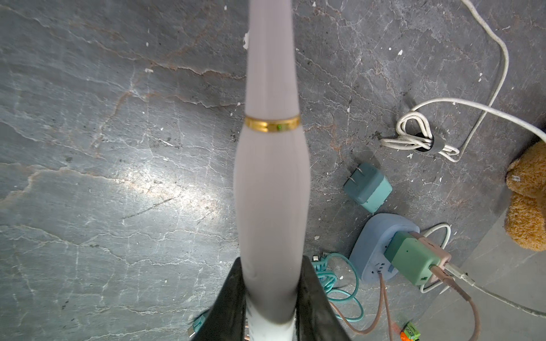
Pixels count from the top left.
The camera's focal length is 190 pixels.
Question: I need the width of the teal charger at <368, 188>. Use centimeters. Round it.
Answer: 5 cm

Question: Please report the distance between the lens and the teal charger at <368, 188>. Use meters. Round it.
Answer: 0.21 m

